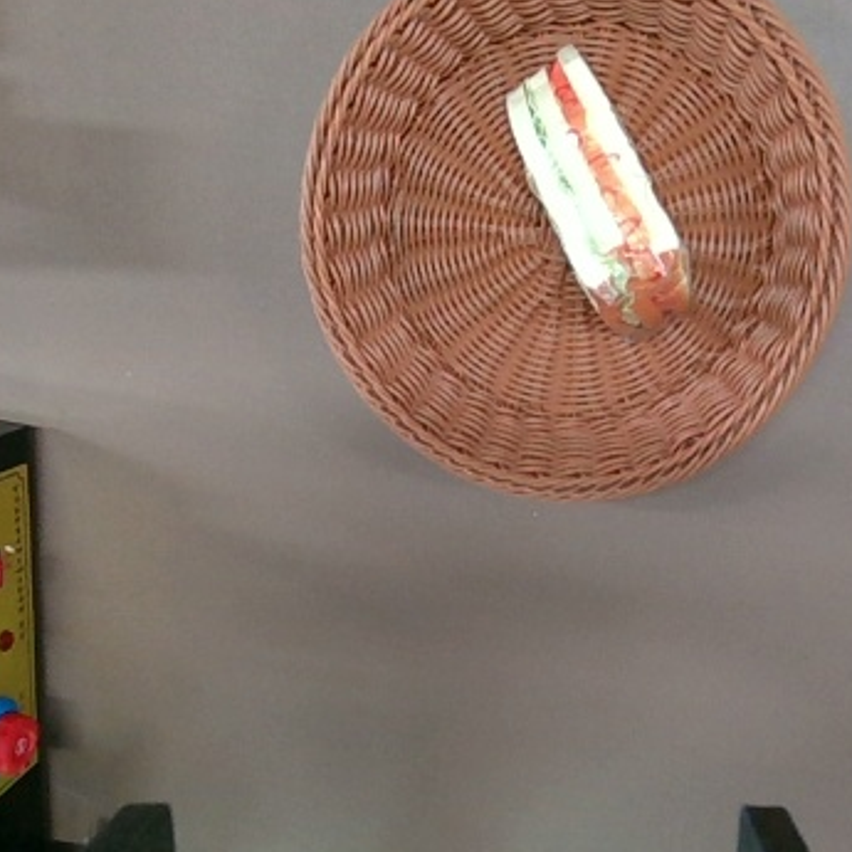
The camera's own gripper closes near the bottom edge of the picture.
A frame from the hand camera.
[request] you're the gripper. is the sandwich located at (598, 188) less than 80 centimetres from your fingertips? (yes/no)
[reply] Yes.
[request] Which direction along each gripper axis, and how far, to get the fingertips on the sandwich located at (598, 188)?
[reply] Right 4.4 centimetres, then up 15.5 centimetres, then forward 31.5 centimetres.
